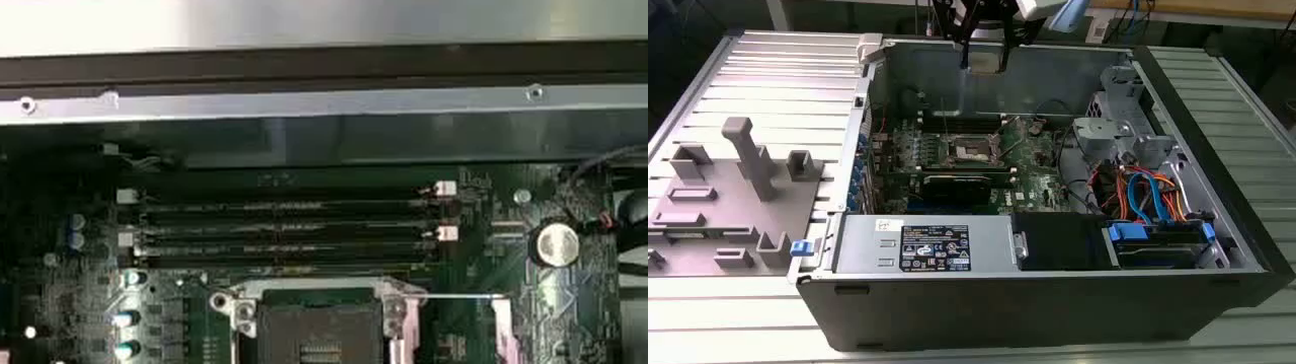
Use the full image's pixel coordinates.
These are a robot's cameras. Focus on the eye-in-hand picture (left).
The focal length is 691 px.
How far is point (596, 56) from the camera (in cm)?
18.6
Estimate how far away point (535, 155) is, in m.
0.320
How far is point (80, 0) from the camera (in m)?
0.360
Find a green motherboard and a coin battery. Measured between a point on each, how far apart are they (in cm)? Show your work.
Green motherboard: pixel (75, 359), depth ≈ 32.9 cm
Coin battery: pixel (556, 242), depth ≈ 32.5 cm
Difference across the image ≈ 23.6 cm
Depth difference = 32.9 - 32.5 = 0.4 cm
Distance = √(difference across the image² + depth difference²) = √(23.6² + 0.4²) = 23.6 cm
